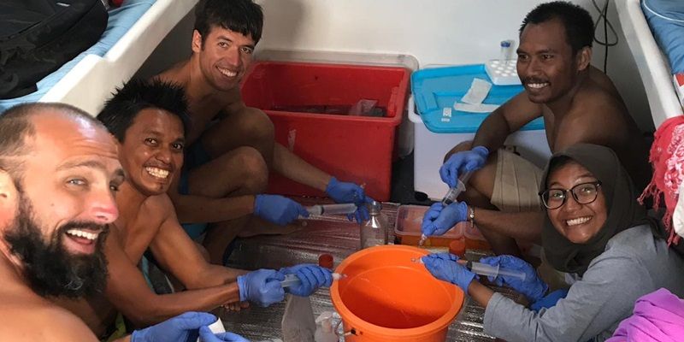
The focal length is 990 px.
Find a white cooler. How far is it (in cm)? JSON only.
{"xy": [446, 142], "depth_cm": 319.1}
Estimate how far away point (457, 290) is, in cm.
252.9
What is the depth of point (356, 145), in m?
3.202
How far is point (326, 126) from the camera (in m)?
3.186
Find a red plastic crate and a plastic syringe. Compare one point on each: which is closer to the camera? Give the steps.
Red plastic crate: pixel (332, 130), depth ≈ 318.9 cm
Plastic syringe: pixel (486, 269), depth ≈ 261.7 cm
Depths: 261.7 < 318.9
Closer: plastic syringe
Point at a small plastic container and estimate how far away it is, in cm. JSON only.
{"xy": [414, 228], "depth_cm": 307.3}
